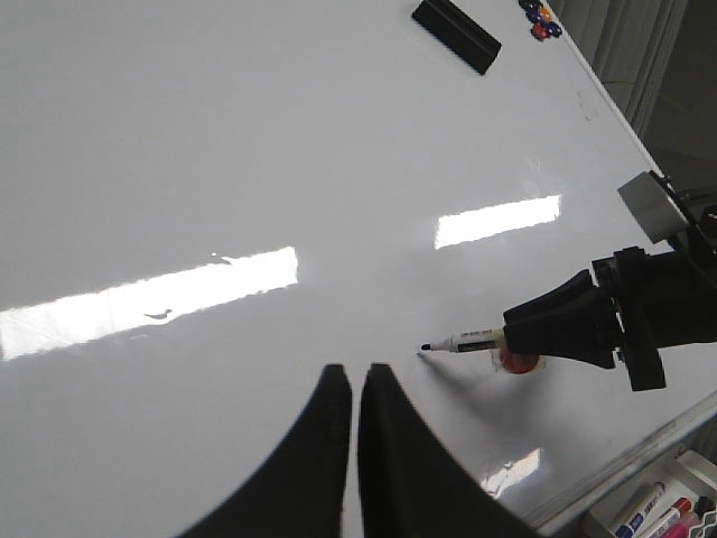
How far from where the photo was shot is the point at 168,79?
45.6 centimetres

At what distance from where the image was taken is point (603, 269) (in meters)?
0.400

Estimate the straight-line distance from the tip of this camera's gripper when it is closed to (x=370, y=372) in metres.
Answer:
0.014

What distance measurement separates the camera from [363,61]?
1.995 ft

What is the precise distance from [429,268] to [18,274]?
12.42 inches

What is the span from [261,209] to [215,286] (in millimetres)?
82

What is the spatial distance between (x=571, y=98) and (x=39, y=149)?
710 millimetres

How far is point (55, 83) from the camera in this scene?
0.400m

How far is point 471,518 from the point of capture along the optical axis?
0.065m

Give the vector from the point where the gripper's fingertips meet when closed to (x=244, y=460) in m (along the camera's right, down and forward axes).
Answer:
(-0.069, 0.096, 0.220)

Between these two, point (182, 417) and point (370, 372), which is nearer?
point (370, 372)

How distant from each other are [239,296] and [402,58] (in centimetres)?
38.9

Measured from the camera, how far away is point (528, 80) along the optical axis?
781 mm

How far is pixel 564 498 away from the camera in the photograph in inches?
17.65

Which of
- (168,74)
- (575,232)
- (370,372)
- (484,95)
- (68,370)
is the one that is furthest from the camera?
(484,95)

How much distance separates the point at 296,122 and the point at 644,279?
31.4cm

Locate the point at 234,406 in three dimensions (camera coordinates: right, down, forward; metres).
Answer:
(-0.078, 0.100, 0.349)

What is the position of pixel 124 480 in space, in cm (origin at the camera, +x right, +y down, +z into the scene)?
(-12.7, 12.6, 30.2)

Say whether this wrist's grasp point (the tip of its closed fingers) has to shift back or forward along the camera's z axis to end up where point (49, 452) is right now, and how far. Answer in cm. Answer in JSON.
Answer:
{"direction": "forward", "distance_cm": 17.5}

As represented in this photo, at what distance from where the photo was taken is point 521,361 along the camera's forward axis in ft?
1.393

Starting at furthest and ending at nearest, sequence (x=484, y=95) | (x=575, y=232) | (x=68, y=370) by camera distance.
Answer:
(x=484, y=95), (x=575, y=232), (x=68, y=370)

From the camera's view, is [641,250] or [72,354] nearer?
[72,354]

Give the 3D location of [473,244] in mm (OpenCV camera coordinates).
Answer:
(113, -2, 548)

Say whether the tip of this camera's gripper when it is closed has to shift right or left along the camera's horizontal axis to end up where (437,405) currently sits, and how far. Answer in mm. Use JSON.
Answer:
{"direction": "right", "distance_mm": 61}

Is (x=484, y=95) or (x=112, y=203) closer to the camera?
(x=112, y=203)

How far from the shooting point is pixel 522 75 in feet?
2.563

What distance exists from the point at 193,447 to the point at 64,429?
2.73 inches
